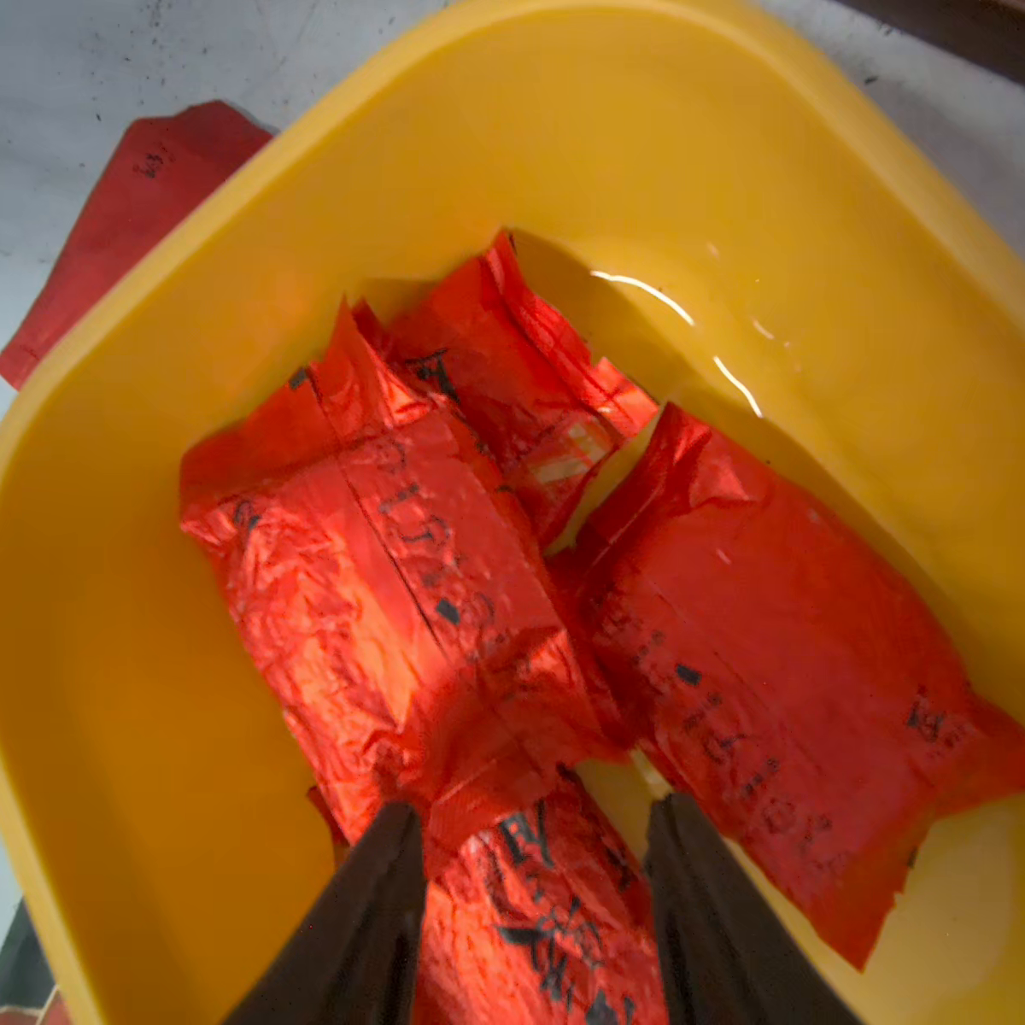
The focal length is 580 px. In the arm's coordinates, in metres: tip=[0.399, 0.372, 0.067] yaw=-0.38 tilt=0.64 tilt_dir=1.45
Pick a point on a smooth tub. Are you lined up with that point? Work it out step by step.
Smooth tub: at (77, 442)
Where the gripper would land if lowered straight down: (551, 795)
Offset right in the picture ~ -0.084 m
Offset up in the picture ~ 0.061 m
Picture right, in the arm's axes = (cos(yaw), sin(yaw)) = (cos(-0.38), sin(-0.38)) = (0.929, -0.371)
Picture up, in the arm's axes = (-sin(yaw), cos(yaw)) = (0.371, 0.929)
Move = offset right * picture right + offset up * picture up = -0.084 * (0.929, -0.371) + 0.061 * (0.371, 0.929) = (-0.055, 0.088) m
Target = tip + move = (0.399, 0.372) + (-0.055, 0.088) = (0.344, 0.460) m
Length of the move = sqrt((-0.055)**2 + 0.088**2) = 0.104 m
Lined up (within 0.02 m)? 0.104 >= 0.02, so no
